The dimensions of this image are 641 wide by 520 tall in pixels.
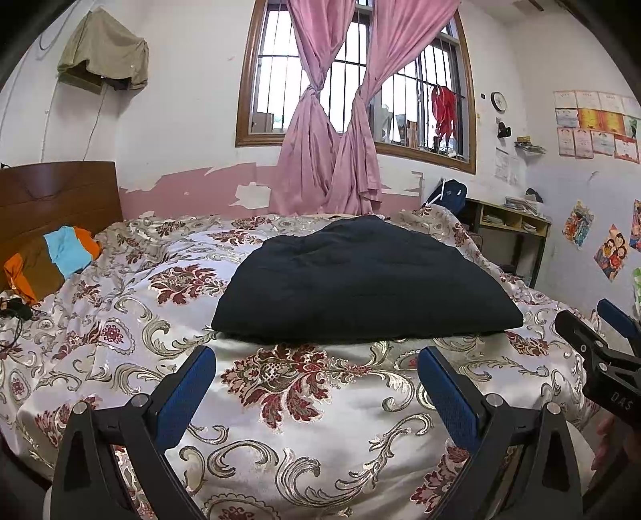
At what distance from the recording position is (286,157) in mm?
1333

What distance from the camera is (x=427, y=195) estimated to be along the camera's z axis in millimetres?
1574

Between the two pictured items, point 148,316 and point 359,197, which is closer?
point 148,316

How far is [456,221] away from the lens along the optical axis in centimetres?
113.3

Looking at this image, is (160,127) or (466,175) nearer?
(160,127)

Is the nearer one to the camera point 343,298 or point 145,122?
point 343,298

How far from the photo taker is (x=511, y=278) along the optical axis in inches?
29.97

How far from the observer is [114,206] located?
1.120 m

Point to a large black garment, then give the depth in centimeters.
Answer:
[365,283], 33.5 centimeters

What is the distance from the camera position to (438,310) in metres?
0.334

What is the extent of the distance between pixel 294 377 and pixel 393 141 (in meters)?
1.685

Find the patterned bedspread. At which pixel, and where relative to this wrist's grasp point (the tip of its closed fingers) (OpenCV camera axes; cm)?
[293,384], offset (-2.7, 8.8, 13.8)

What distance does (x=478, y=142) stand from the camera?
4.757 ft

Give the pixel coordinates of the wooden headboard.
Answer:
(56, 195)

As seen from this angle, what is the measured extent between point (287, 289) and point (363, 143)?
1361mm

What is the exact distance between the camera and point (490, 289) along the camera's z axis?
36.9cm

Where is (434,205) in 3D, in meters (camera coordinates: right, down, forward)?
(0.724, -0.458, 1.341)

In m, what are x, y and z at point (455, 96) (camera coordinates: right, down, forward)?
(1.086, -1.437, 1.293)

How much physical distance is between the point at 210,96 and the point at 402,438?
5.802ft

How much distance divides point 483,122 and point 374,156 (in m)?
1.157
